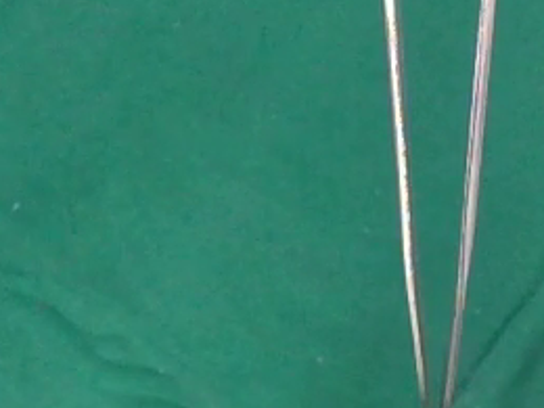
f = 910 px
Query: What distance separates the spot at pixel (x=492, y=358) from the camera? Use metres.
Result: approximately 0.317 m
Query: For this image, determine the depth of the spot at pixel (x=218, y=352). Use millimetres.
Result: approximately 342 mm
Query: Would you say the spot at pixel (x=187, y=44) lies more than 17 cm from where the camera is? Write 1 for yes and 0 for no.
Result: 1
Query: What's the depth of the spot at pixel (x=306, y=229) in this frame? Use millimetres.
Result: approximately 351 mm
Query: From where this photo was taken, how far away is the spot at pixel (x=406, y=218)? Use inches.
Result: approximately 13.4 in
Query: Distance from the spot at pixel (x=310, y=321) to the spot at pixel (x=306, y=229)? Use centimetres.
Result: approximately 3.6 cm
